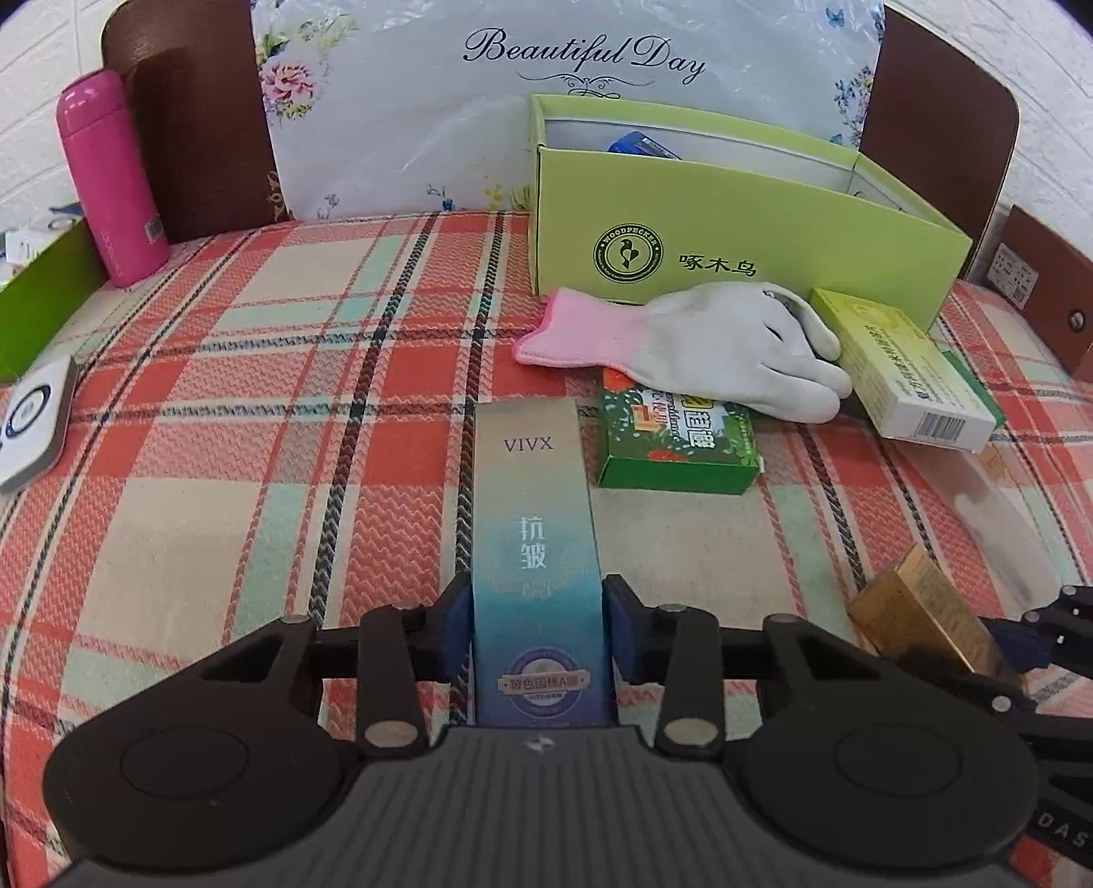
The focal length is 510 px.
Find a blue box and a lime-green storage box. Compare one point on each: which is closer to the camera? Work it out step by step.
Blue box: at (540, 633), depth ≈ 12.9 cm
Lime-green storage box: at (760, 201), depth ≈ 21.2 cm
Comparison: 12.9 < 21.2
Closer to the camera: blue box
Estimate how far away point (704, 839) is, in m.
0.04
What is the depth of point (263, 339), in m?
0.24
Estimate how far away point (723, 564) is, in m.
0.17
